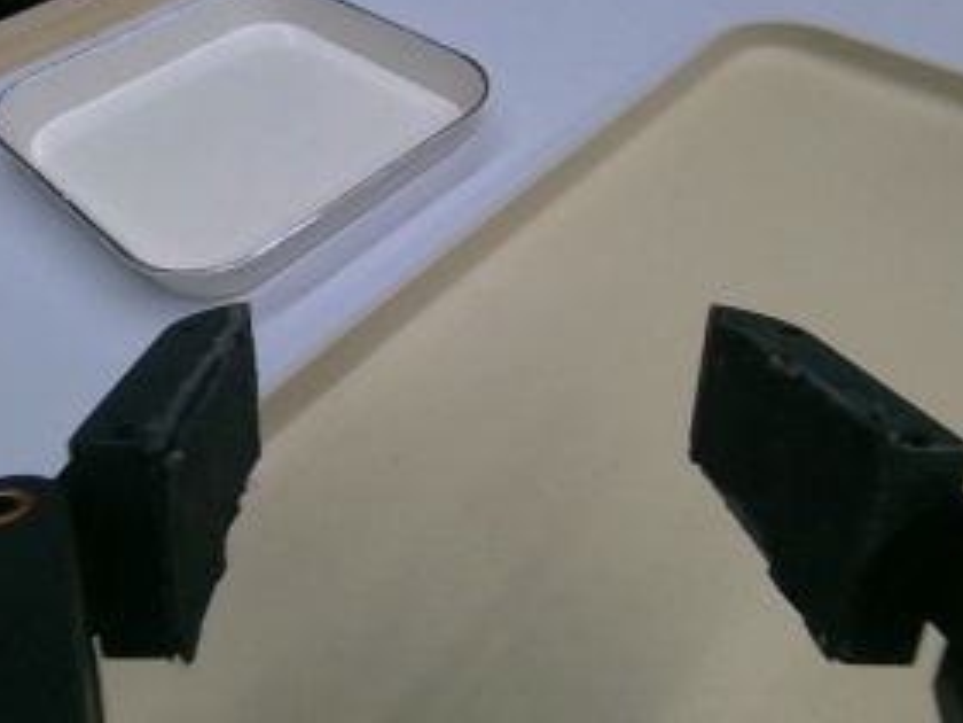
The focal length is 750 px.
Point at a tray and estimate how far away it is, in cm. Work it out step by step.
Location: (218, 132)
Endpoints: (84, 220), (379, 18)
Size in pixels = sqrt((379 - 84)^2 + (220 - 18)^2) = 358 px
Real size ≈ 14.7 cm
Depth = focal length * real size / size in pixels = 750 * 14.7 / 358 = 30.8 cm
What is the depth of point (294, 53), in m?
0.334
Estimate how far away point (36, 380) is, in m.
0.223
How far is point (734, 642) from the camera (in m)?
0.165
